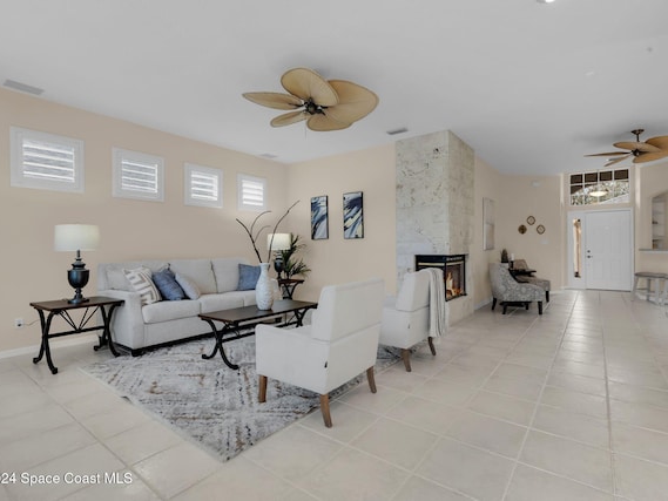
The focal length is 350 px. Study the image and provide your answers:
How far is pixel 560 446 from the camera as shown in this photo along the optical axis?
1.97 m

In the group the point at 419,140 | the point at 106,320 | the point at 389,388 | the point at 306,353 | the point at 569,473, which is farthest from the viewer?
the point at 419,140

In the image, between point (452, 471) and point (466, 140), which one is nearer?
point (452, 471)

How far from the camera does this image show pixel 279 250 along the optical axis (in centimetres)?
633

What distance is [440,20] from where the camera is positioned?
257 cm

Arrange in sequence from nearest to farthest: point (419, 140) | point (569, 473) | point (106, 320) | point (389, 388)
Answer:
point (569, 473) → point (389, 388) → point (106, 320) → point (419, 140)

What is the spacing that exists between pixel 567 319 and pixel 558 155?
3.03 metres

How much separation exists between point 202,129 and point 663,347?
6.40 metres

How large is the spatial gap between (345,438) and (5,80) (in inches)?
185

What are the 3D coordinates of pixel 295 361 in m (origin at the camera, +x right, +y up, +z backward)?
(-0.26, -0.77, -2.41)

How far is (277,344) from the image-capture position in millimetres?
2494

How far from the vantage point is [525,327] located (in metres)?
4.80

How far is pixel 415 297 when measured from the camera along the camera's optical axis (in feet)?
10.7

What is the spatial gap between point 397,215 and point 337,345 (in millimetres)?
3519

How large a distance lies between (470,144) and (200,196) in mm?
4462

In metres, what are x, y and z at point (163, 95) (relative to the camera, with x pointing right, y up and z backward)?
(-1.89, 1.73, -3.95)

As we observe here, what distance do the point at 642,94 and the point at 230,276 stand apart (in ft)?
18.5

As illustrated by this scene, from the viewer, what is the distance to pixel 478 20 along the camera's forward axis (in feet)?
8.39

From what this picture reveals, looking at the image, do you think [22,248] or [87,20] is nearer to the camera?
[87,20]

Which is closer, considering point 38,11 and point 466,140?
point 38,11

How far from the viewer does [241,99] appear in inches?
159

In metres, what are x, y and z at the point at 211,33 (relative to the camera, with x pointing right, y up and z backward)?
(-0.97, 1.74, -2.82)

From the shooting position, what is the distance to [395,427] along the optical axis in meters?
2.22
